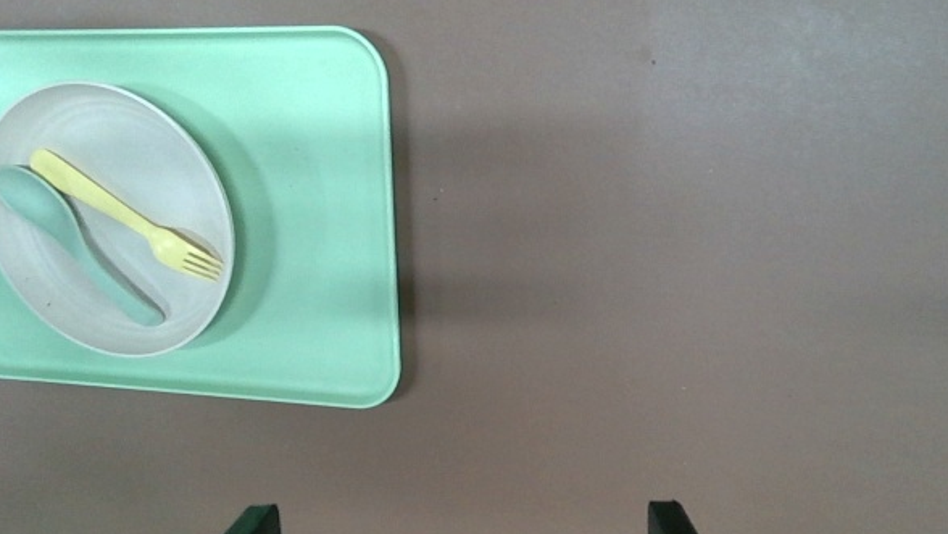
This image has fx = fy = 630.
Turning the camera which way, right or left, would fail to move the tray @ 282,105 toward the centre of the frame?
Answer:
right
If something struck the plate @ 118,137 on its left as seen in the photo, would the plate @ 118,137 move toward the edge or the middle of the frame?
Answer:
the middle
